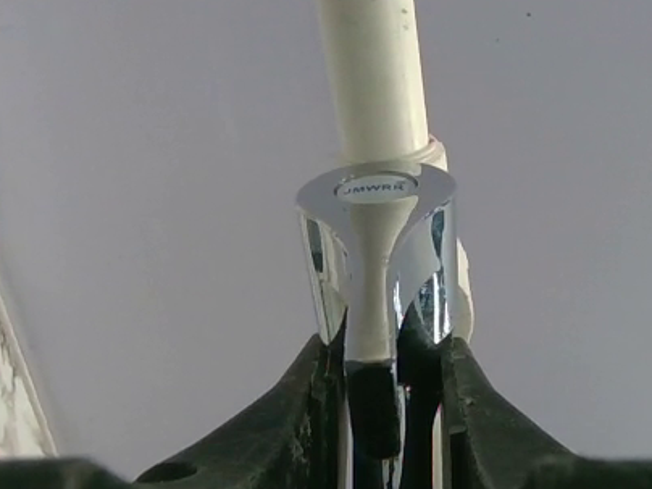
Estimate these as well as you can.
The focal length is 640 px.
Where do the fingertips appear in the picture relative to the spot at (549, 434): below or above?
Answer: above
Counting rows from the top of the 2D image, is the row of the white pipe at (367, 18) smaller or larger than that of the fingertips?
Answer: smaller
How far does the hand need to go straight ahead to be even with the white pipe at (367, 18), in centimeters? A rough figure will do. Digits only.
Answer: 6
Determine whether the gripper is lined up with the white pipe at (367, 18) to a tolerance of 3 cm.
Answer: no
